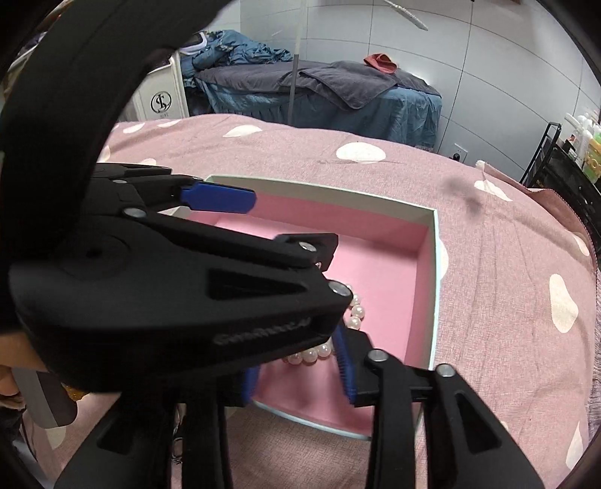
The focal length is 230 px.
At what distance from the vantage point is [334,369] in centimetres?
13.0

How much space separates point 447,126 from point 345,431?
4.396 feet

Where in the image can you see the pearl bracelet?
[355, 312]

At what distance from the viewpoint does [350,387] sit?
65 millimetres

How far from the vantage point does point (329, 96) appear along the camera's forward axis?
1.997ft

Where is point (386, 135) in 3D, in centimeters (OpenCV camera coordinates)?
(29.3, -40.1, 67.1)

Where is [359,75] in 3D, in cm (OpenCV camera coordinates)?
(19.4, -58.2, 57.2)

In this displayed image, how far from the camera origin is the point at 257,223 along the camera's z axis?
8.48 inches

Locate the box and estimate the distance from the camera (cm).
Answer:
(434, 286), 11.0 cm

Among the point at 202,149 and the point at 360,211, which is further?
the point at 202,149

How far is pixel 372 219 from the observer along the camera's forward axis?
0.173 metres

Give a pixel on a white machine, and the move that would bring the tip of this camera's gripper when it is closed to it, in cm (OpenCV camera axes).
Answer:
[162,102], offset (-80.8, -91.9, 81.8)

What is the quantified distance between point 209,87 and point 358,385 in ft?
5.624

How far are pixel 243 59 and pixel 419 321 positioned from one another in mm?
1822

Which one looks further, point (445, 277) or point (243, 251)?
point (445, 277)

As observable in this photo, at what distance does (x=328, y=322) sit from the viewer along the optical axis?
0.233 feet

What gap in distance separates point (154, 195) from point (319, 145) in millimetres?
265

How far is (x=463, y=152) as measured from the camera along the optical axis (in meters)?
0.901

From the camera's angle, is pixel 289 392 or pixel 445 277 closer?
pixel 289 392

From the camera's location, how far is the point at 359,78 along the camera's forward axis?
562 millimetres
